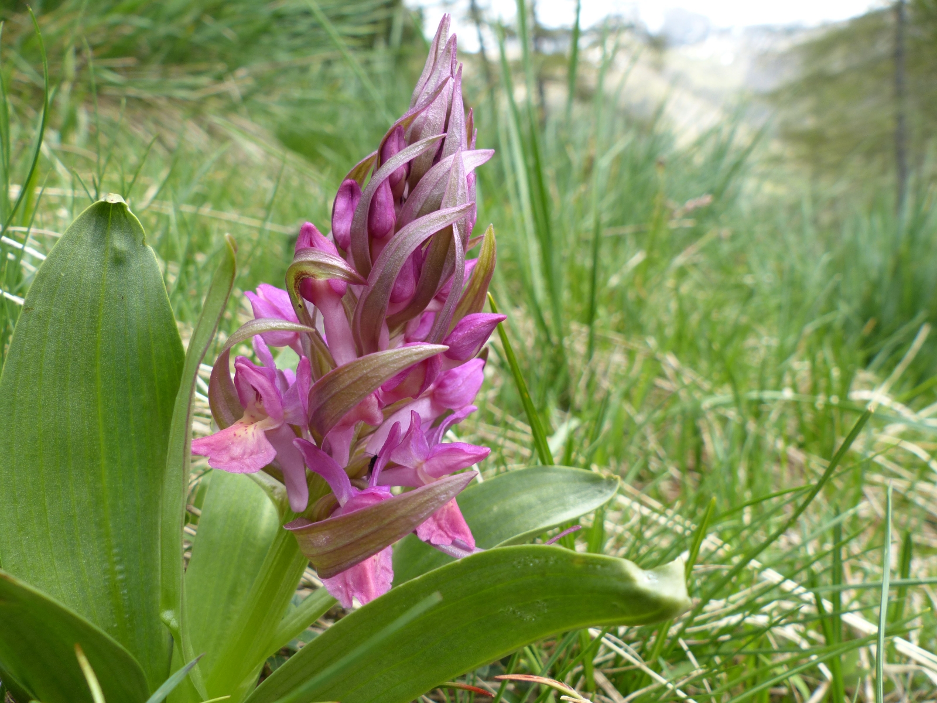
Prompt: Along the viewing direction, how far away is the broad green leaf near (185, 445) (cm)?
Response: 11 cm.

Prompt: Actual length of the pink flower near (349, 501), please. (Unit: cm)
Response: 2 cm.

